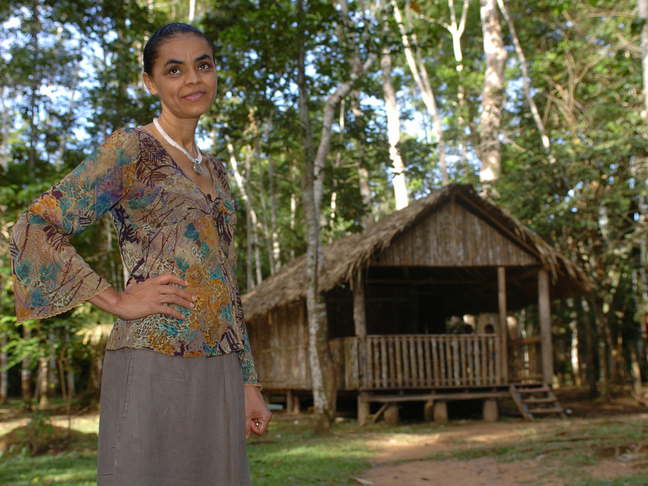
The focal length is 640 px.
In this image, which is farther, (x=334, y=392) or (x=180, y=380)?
(x=334, y=392)

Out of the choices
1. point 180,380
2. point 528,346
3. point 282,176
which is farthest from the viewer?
point 282,176

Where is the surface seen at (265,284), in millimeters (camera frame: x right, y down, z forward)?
(-1529, 1096, 16686)

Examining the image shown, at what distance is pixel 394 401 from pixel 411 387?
38 centimetres

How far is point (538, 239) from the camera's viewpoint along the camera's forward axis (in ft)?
39.0

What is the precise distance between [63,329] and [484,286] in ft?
30.4

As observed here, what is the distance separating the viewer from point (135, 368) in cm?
146

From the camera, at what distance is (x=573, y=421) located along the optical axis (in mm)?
10747

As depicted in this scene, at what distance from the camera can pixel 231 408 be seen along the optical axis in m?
1.55

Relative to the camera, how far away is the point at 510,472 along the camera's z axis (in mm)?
6490

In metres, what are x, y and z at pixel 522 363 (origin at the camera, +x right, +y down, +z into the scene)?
(4.17, 2.54, 13.58)

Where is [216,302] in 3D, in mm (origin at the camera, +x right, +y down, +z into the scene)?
(-267, 149, 1586)

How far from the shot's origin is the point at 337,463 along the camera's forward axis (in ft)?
23.1

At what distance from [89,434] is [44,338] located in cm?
179

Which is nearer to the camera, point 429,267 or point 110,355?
point 110,355

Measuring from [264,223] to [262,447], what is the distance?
13885 mm

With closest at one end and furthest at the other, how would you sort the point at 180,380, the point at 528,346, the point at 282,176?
the point at 180,380
the point at 528,346
the point at 282,176

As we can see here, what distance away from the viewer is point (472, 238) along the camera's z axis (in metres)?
11.9

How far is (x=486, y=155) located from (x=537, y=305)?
4.25 m

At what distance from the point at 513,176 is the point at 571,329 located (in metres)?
8.55

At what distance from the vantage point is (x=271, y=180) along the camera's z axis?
710 inches

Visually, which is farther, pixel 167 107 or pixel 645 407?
pixel 645 407

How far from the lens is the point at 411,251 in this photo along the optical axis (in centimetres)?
1157
